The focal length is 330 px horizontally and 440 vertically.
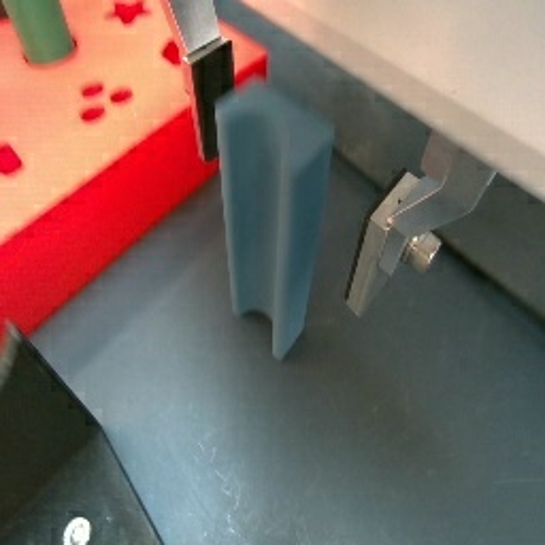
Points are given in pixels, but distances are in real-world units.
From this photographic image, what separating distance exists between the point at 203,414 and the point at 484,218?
0.19 metres

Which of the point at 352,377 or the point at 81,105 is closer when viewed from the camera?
the point at 352,377

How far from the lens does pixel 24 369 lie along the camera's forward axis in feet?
0.36

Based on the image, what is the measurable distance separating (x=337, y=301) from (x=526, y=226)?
115 millimetres

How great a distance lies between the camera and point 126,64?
226mm

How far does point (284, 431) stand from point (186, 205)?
0.444 ft

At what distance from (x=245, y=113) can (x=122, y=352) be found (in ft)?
0.40

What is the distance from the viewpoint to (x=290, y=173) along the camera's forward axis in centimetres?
10.5

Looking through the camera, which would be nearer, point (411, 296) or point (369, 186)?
point (411, 296)

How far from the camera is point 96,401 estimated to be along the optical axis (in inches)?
6.70

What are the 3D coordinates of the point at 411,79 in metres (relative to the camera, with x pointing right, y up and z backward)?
(0.031, 0.031, -0.070)

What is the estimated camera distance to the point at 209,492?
15.2cm

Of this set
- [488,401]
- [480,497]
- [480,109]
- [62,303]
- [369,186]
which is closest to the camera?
[480,109]

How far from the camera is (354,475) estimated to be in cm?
15.6

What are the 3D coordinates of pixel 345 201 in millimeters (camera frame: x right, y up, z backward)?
(58, 39, -241)

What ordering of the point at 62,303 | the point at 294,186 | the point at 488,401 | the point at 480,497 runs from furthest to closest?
the point at 62,303
the point at 488,401
the point at 480,497
the point at 294,186

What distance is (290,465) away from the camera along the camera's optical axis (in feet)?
0.52

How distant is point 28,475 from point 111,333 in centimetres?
6.6

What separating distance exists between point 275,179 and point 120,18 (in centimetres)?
21.4

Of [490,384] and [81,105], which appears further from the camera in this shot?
[81,105]

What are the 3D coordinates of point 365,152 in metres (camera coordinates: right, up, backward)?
(0.072, 0.066, -0.242)

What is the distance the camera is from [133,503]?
144 millimetres

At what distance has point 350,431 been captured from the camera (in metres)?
0.17
